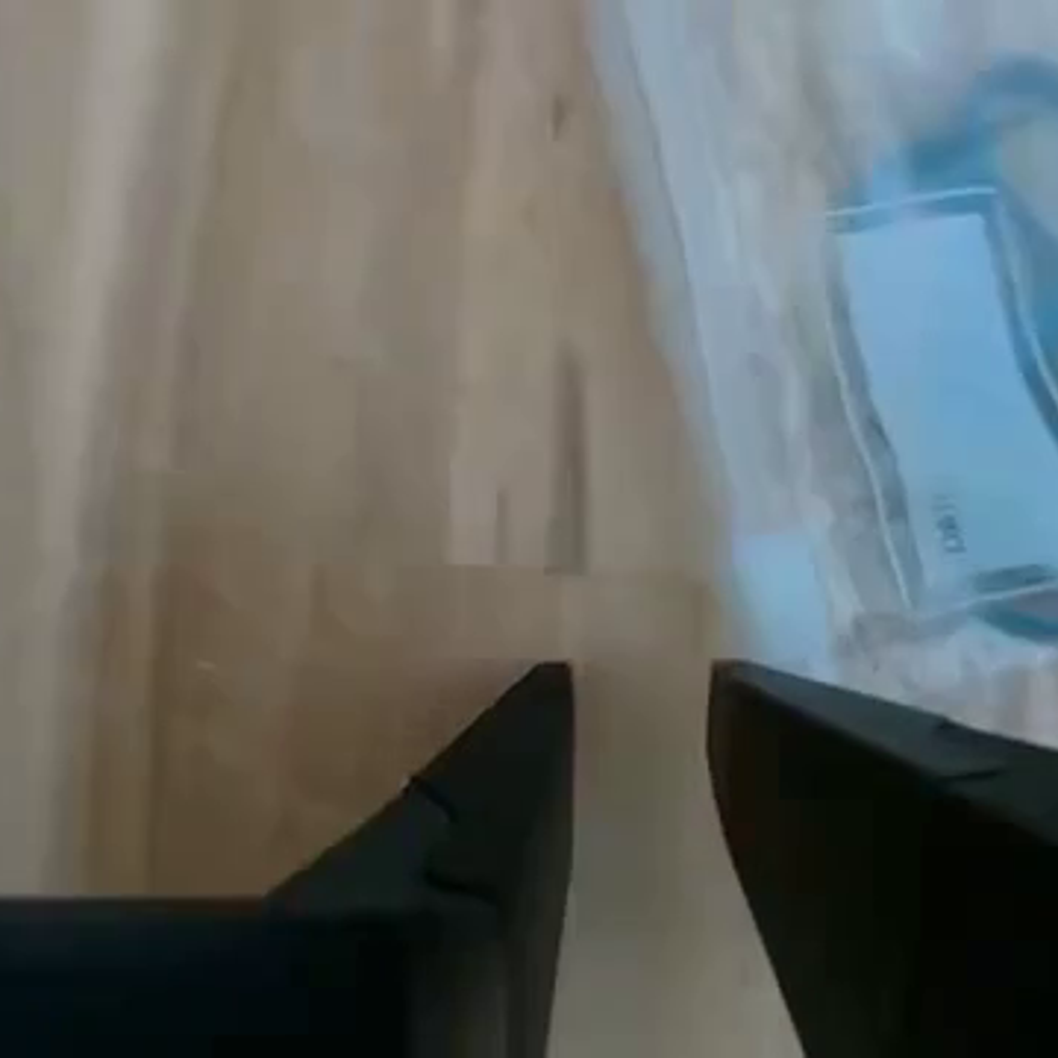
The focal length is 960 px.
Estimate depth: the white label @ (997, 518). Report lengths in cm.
I'd estimate 14 cm.
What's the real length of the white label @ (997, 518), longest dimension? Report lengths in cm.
About 5 cm, I think.
